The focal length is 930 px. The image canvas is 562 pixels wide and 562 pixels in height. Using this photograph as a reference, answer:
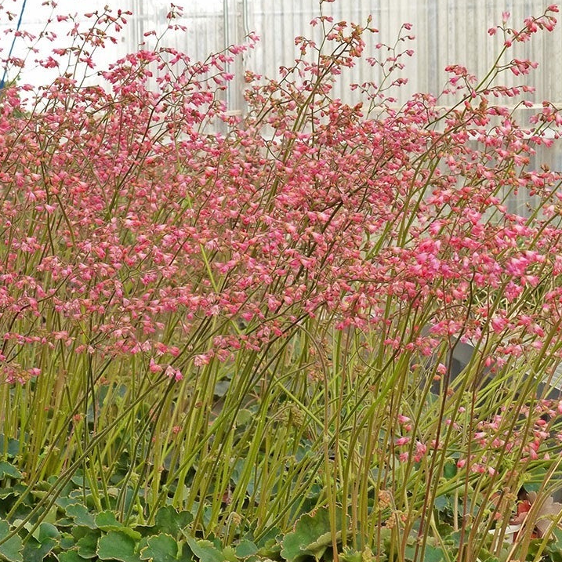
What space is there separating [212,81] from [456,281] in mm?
8109

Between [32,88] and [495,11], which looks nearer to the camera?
[32,88]

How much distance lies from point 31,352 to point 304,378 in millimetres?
731

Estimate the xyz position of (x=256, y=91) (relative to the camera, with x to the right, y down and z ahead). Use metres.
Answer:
(-0.05, -0.43, 2.09)

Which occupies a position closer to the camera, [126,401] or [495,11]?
[126,401]

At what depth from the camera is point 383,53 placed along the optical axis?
7898 millimetres

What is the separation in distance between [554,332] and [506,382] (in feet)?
4.35

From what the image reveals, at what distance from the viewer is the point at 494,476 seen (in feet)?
4.42

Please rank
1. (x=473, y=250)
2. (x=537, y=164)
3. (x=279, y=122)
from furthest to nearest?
(x=537, y=164), (x=279, y=122), (x=473, y=250)

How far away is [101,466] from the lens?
1.76 m

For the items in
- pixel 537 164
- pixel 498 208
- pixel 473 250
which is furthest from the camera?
pixel 537 164

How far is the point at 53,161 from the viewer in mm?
2024

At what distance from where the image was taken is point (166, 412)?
5.78ft

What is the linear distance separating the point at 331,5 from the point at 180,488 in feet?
22.0

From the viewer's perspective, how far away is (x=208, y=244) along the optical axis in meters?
1.42

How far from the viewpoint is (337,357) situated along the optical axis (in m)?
1.89

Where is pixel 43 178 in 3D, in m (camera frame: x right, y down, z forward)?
(-0.40, -0.17, 1.58)

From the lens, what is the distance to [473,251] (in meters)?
1.15

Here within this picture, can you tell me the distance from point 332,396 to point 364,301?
69 cm

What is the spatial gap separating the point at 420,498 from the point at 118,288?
0.81 metres

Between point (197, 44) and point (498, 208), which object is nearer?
point (498, 208)

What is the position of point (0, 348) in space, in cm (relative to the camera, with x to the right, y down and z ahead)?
(-58, 14, 191)

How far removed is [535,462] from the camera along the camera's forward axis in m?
1.93
